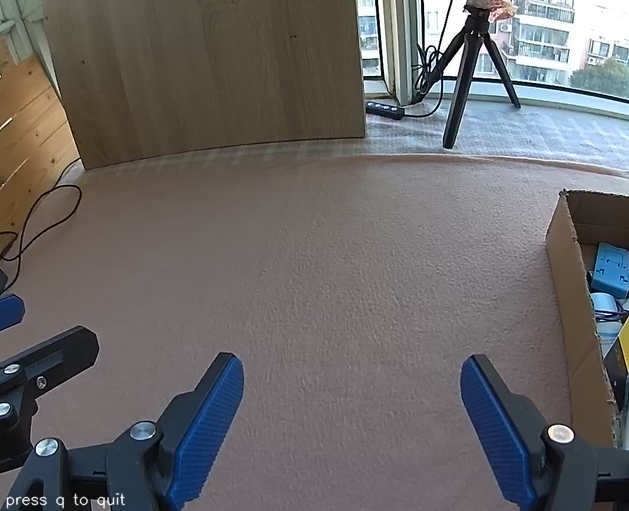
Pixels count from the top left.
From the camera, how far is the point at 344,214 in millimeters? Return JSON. {"value_mm": 382}
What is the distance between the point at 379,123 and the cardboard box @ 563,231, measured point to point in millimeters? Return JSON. {"value_mm": 320}
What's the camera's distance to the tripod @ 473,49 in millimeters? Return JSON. {"value_mm": 379}
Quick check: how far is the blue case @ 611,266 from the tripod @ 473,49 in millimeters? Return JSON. {"value_mm": 314}
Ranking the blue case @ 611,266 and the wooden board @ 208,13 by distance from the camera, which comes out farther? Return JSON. {"value": "wooden board"}
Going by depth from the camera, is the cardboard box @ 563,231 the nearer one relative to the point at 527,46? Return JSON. {"value": true}
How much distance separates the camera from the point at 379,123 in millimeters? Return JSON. {"value_mm": 497}
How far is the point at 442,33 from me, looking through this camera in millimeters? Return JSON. {"value_mm": 419}
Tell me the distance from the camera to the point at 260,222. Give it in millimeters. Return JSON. {"value_mm": 397}
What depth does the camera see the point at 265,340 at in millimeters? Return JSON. {"value_mm": 299}
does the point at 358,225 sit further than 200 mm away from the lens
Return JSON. {"value": true}
